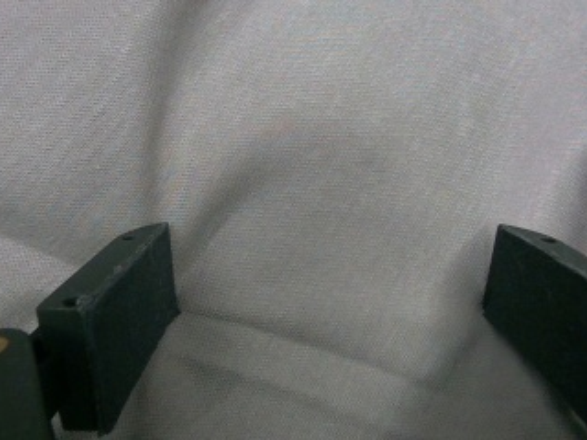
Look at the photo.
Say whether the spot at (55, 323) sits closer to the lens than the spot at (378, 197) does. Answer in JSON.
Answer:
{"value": true}
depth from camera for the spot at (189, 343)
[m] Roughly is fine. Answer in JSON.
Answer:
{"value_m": 0.09}
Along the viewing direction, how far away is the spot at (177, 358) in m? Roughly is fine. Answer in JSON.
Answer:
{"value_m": 0.09}
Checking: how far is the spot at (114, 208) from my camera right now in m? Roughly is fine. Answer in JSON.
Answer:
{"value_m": 0.10}
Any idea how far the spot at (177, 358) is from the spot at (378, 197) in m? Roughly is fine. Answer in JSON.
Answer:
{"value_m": 0.06}
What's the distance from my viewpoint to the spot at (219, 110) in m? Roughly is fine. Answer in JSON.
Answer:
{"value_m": 0.13}
